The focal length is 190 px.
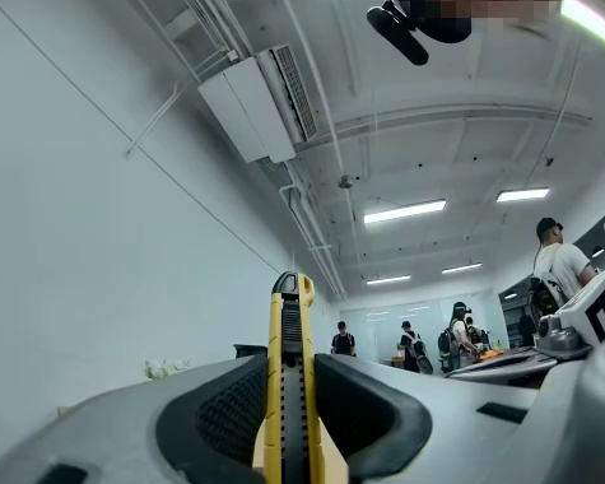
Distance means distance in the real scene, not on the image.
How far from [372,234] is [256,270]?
337.2 cm

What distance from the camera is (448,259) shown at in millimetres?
4951

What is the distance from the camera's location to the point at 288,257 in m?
3.102

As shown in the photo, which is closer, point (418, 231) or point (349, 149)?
point (349, 149)

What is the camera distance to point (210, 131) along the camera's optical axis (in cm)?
166.3

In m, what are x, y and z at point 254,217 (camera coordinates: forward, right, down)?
(2.241, -0.574, -0.303)

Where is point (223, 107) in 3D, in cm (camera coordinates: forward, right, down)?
(138.9, -64.4, -115.6)

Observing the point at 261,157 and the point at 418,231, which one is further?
the point at 418,231

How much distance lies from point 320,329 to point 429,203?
135.68 inches

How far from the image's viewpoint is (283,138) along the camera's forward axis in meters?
1.696

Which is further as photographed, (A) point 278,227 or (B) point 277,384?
(A) point 278,227

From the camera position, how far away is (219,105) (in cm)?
136.7

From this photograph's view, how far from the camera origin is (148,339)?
0.745m

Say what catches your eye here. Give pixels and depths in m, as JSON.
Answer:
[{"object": "knife", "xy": [285, 320], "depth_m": 0.120}]

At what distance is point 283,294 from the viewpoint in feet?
0.445

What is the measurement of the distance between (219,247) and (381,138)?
2529 millimetres

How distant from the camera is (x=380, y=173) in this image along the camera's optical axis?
304.8cm

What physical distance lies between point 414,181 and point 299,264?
2580 mm
